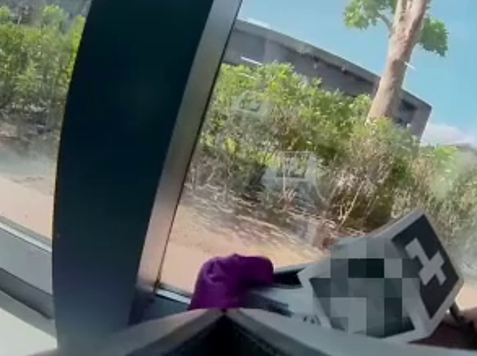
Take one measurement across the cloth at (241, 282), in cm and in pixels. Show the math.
Actual size ≈ 8.0 cm
Edge pixels: (196, 282), (272, 282)
Apparent size = 272 - 196 = 76 px
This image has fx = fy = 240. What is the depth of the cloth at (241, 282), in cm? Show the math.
Depth = focal length * actual size / apparent size = 240 * 8.0 / 76 = 25.3 cm
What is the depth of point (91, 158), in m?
0.142
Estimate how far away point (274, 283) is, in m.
0.242
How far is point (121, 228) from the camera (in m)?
0.156
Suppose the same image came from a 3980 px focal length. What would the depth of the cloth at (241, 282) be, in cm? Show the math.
Depth = focal length * actual size / apparent size = 3980 * 8.0 / 76 = 418.9 cm
